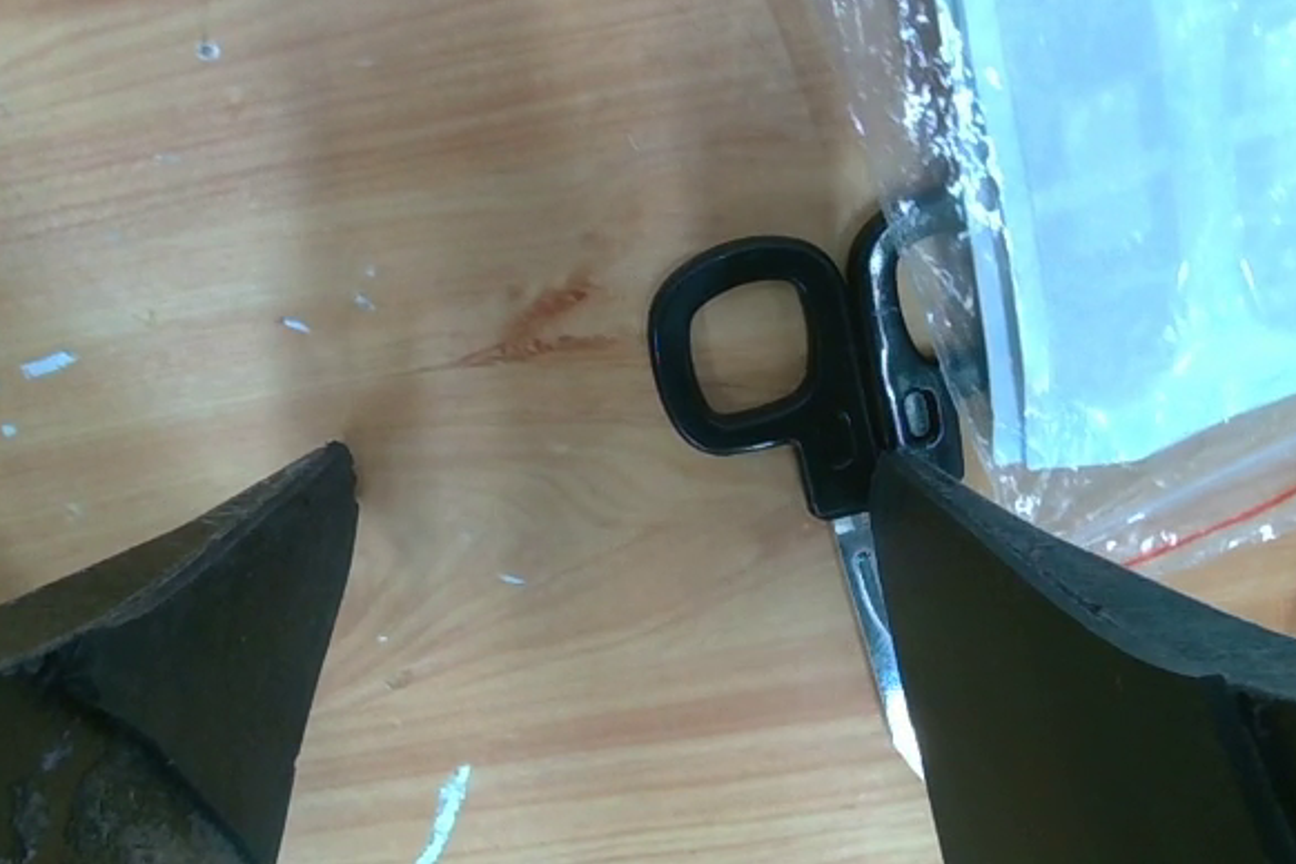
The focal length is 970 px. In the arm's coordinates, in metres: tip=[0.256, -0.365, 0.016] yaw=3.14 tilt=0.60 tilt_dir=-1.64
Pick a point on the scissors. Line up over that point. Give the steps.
Scissors: at (869, 401)
Spot straight below the gripper: (610, 461)
Gap right in the picture ≈ 0.040 m
Gap up in the picture ≈ 0.011 m
Picture right, in the arm's axes = (cos(yaw), sin(yaw)) = (cos(3.14), sin(3.14)) = (-1.000, 0.002)
Picture up, in the arm's axes = (-sin(yaw), cos(yaw)) = (-0.002, -1.000)
Move = gap right * picture right + gap up * picture up = 0.040 * (-1.000, 0.002) + 0.011 * (-0.002, -1.000) = (-0.040, -0.011) m
Goal = tip + move = (0.256, -0.365) + (-0.040, -0.011) = (0.216, -0.376) m
Distance to move = sqrt((-0.040)^2 + (-0.011)^2) = 0.041 m
Already lined up (within 0.02 m)? 0.041 >= 0.02, so no
